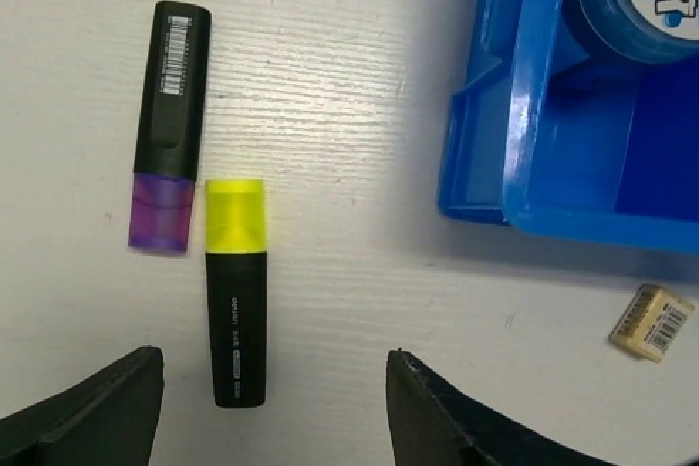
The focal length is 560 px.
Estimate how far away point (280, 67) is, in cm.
24.9
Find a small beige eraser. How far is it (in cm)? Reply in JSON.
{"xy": [658, 313], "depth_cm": 26.3}
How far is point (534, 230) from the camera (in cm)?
18.2
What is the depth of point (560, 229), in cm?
18.3
